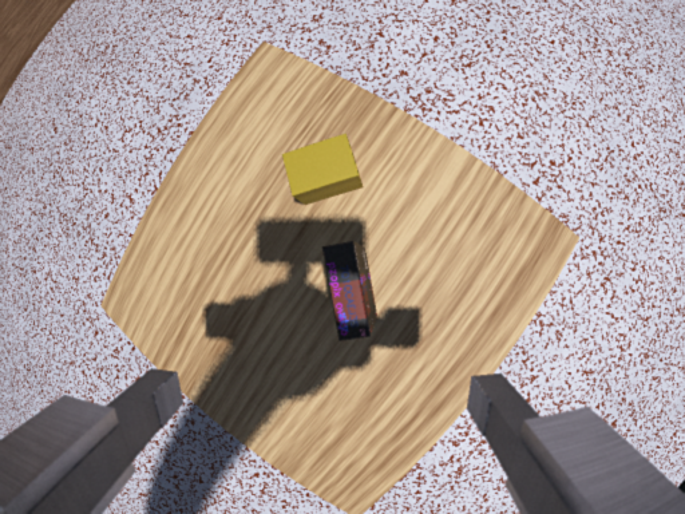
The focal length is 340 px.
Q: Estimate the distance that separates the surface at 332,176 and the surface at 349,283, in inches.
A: 3.1
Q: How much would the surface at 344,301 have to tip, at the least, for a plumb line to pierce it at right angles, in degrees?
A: 0
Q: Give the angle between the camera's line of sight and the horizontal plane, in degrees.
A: 82
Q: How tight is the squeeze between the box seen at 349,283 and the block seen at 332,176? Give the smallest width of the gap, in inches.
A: 1.6
